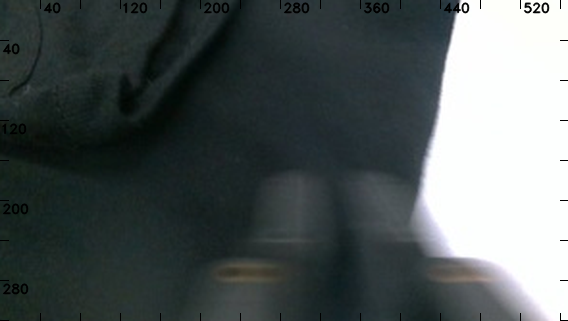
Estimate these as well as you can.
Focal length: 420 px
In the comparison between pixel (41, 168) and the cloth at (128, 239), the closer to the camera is the cloth at (128, 239).
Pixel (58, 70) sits 15.5 cm from the camera.
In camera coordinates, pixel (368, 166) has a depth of 11.9 cm.
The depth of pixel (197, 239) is 11.4 cm.
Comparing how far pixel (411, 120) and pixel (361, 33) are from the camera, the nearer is pixel (411, 120).
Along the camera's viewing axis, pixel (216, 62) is 16.3 cm out.
